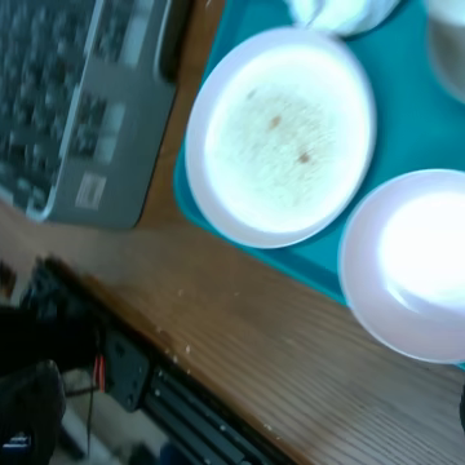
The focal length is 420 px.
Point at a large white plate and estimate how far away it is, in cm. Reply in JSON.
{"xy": [299, 53], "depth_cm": 35.6}
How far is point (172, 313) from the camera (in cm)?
44.4
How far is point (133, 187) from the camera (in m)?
0.455
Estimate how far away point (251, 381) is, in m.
0.386
